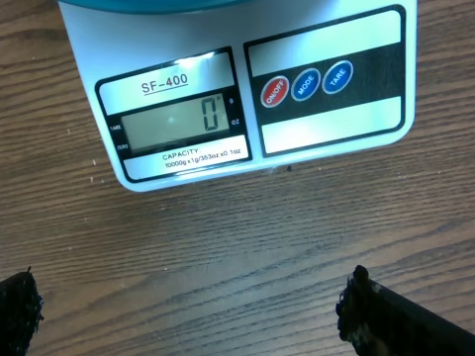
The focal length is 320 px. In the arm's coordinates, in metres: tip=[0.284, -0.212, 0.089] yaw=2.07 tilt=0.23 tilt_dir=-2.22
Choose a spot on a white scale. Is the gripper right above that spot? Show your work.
White scale: pixel (245, 99)
Where the gripper would land: (211, 195)
Gap right in the image ≈ 0.016 m
Gap up in the image ≈ 0.055 m
Image right, in the arm's axes = (cos(yaw), sin(yaw)) = (cos(2.07), sin(2.07)) = (-0.479, 0.878)
Image up, in the arm's axes = (-sin(yaw), cos(yaw)) = (-0.878, -0.479)
Move = gap right × image right + gap up × image up = 0.016 × (-0.479, 0.878) + 0.055 × (-0.878, -0.479) = (-0.056, -0.012) m
Target = tip + move = (0.284, -0.212) + (-0.056, -0.012) = (0.228, -0.224) m
Distance to move = √((-0.056)² + (-0.012)²) = 0.057 m
Lined up (within 0.02 m)? 0.057 ≥ 0.02, so no
